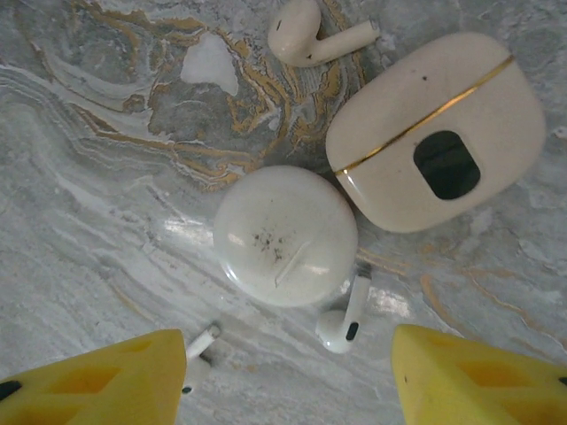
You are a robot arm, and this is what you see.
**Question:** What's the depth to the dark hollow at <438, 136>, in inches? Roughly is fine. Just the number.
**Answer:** 3

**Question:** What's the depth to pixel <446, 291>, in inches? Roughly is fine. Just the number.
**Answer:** 5

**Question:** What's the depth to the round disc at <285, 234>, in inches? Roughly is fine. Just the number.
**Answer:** 4

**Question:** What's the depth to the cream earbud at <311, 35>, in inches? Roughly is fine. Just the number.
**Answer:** 4

